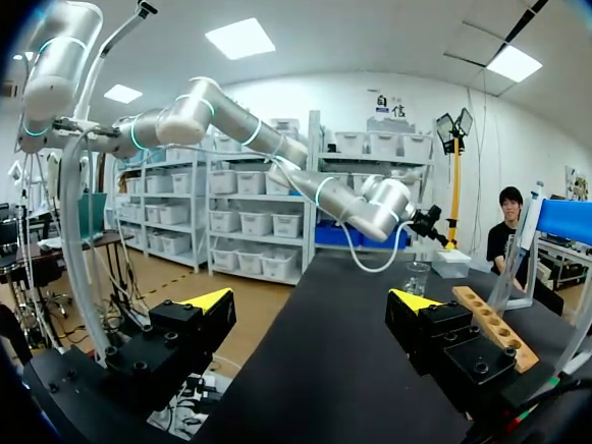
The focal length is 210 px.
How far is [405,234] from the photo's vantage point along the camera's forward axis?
173.0cm

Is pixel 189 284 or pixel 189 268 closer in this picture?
pixel 189 284

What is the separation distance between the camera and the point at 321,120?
2.359m

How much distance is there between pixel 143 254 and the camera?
110.35 inches

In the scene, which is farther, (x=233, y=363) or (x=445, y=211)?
(x=445, y=211)

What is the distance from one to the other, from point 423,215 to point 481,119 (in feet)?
8.573

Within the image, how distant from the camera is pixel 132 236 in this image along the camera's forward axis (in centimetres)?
97.7

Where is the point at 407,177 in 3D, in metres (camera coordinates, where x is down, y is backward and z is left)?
(-0.383, -1.660, -0.958)

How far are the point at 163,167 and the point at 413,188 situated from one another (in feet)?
10.797

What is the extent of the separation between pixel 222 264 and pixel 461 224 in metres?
2.817

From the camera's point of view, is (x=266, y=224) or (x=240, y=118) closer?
(x=240, y=118)

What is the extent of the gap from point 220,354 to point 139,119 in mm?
1324

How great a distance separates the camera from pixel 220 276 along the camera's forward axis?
2.373 meters

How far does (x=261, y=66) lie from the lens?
2.248 meters

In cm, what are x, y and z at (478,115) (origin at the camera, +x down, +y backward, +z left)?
(-137.8, -175.9, -232.9)

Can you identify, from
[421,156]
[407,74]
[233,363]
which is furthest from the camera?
[407,74]

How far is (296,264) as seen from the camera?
2293 millimetres

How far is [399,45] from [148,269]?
155.69 inches

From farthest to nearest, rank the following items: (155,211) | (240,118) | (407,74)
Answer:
(155,211) > (407,74) > (240,118)

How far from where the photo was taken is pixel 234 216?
2.290 metres

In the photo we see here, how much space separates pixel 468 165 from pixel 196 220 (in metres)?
3.393

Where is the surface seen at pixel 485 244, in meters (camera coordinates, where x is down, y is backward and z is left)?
(0.311, -1.903, -2.356)

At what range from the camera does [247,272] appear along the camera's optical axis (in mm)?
2216
